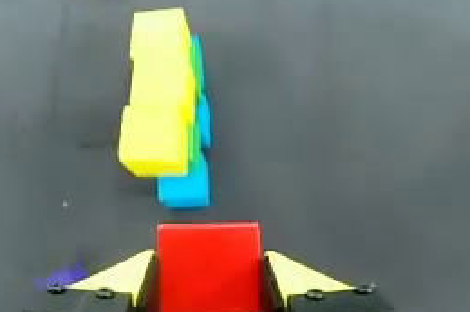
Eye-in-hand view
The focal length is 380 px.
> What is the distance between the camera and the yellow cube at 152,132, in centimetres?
Estimated at 19.3 centimetres.
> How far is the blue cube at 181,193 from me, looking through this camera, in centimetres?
Its depth is about 24.0 centimetres.
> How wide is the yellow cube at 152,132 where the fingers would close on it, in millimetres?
Close to 35 millimetres.
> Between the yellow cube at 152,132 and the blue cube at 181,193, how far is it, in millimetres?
Close to 64 millimetres.
